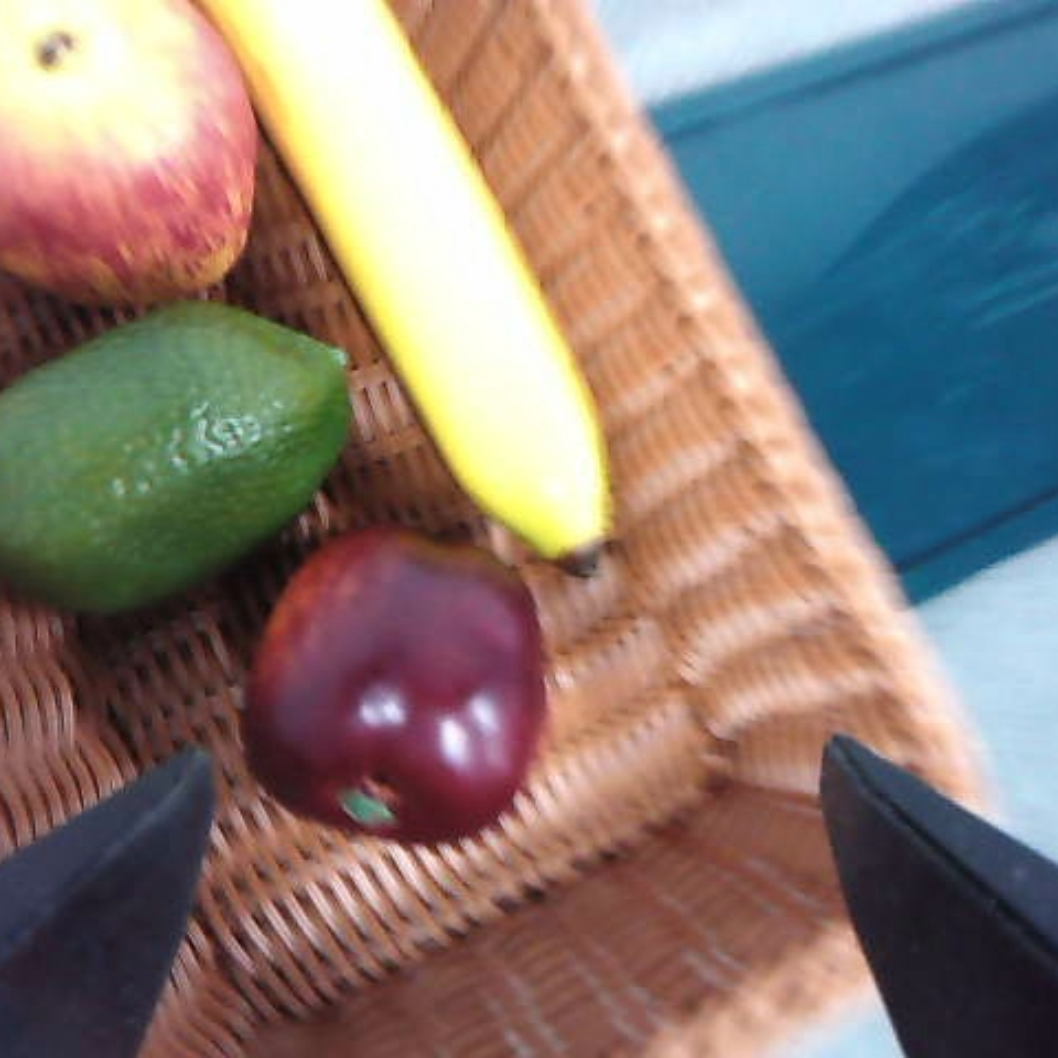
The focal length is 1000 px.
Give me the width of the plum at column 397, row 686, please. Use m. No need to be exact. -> 0.06 meters
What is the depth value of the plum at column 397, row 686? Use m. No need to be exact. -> 0.19 meters
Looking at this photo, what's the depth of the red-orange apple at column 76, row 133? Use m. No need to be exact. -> 0.20 meters
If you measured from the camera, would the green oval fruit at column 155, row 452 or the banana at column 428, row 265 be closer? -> the green oval fruit
